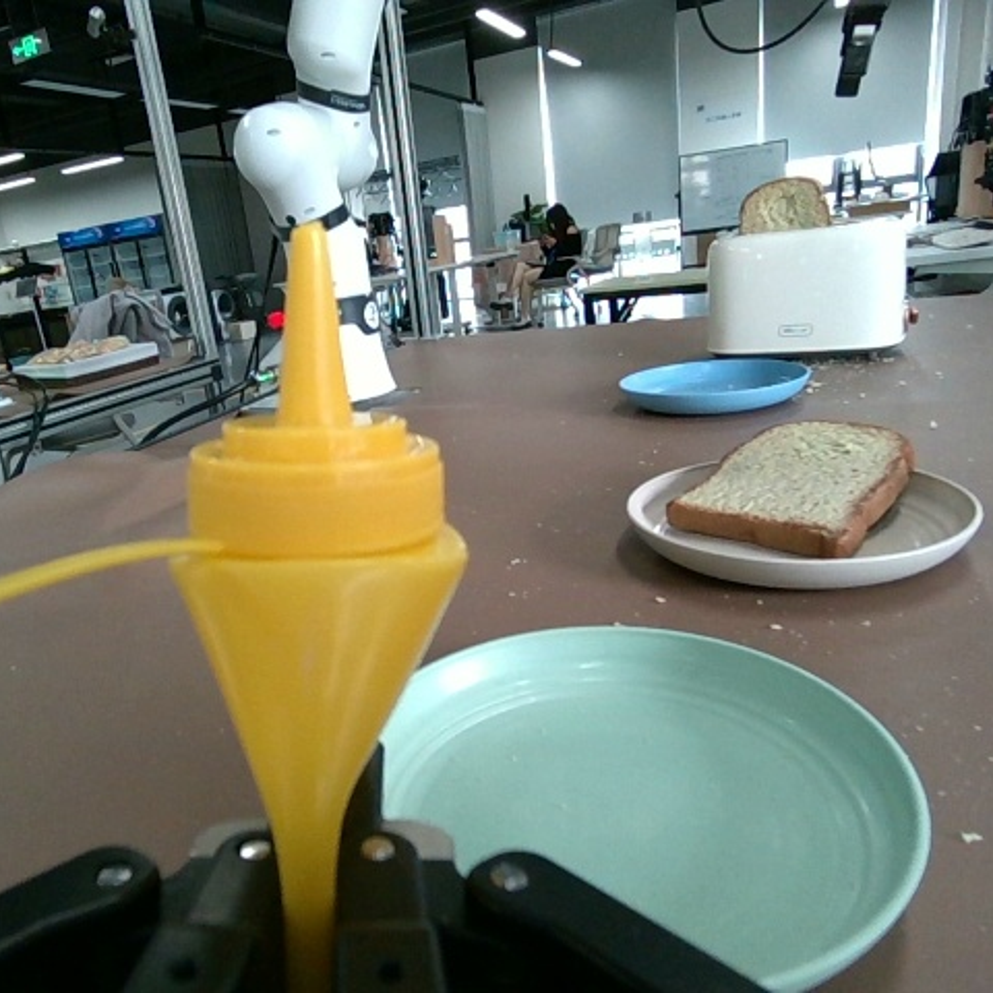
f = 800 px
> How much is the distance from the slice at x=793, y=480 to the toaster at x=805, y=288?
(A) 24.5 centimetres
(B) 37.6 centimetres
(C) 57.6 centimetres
C
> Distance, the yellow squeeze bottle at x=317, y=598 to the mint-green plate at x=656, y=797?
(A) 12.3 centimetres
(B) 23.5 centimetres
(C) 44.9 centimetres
B
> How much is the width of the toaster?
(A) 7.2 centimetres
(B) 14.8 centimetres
B
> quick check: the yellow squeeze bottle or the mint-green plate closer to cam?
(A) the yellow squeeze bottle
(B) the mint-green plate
A
